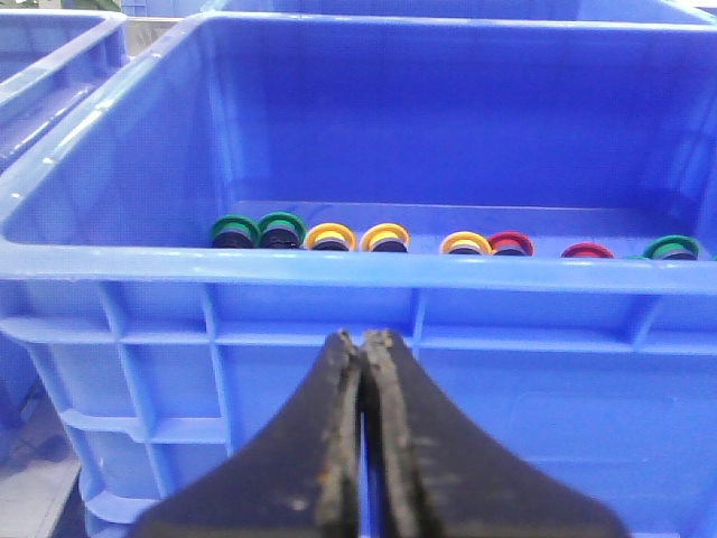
The 3D distance between pixel [19, 166] and pixel [575, 211] comes to 43.7 cm.
In camera coordinates, pixel [113, 44] has a depth of 39.0 cm.
The camera is separated from pixel [448, 157] by 47.3 cm.
Pixel [298, 19] is at a depth of 41.2 cm.
Seen from the camera, pixel [19, 166] lies at a depth of 20.0 cm.
The straight-line distance between pixel [30, 91] and pixel [191, 405] is 19.5 cm.
A straight line from pixel [448, 157] to pixel [298, 19] would be 16.4 cm long.
Pixel [30, 91] sits 28.4 cm from the camera.
